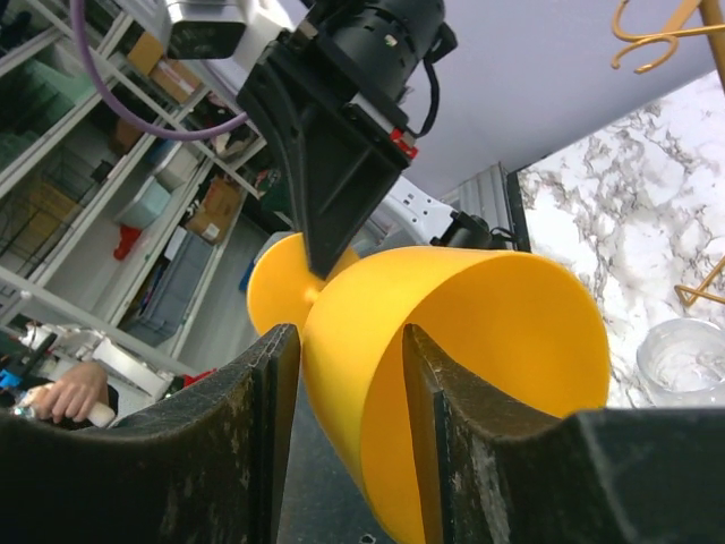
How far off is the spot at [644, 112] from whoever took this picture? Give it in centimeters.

70.0 cm

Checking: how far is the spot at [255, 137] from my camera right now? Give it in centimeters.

248.4 cm

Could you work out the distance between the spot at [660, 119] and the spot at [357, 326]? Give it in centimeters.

74.1 cm

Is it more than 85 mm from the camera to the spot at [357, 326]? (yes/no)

yes

